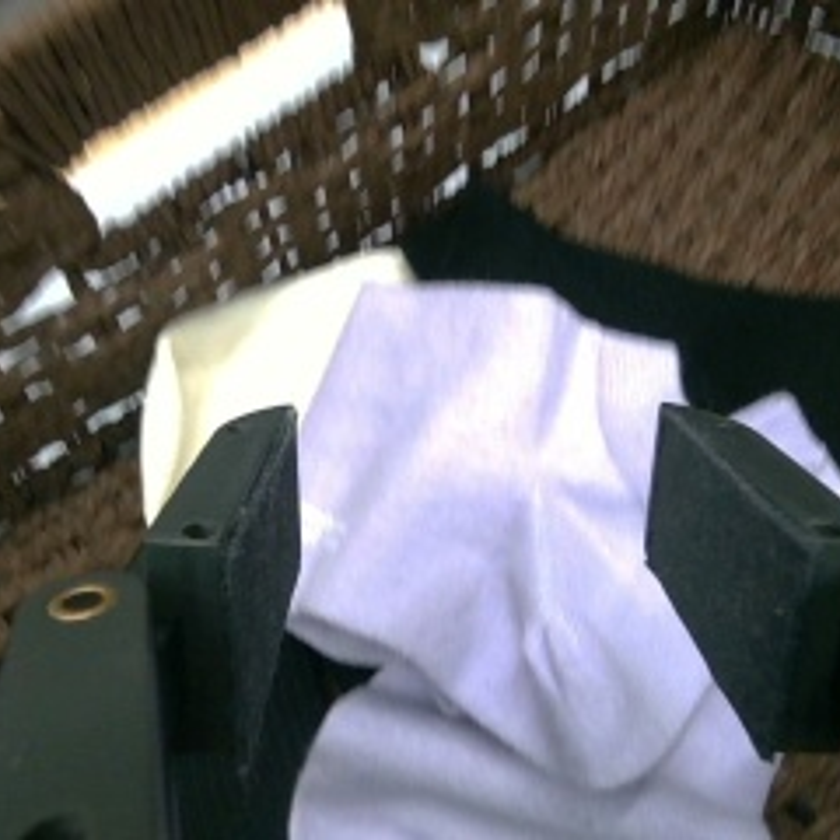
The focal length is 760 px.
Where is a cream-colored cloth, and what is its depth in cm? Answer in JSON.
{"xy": [232, 376], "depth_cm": 19.9}
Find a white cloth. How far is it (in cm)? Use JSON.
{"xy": [495, 509], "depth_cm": 14.9}
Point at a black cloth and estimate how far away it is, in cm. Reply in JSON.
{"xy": [789, 358], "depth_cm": 19.0}
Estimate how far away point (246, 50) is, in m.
0.168
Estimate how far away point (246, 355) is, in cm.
20.1
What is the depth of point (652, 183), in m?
0.236
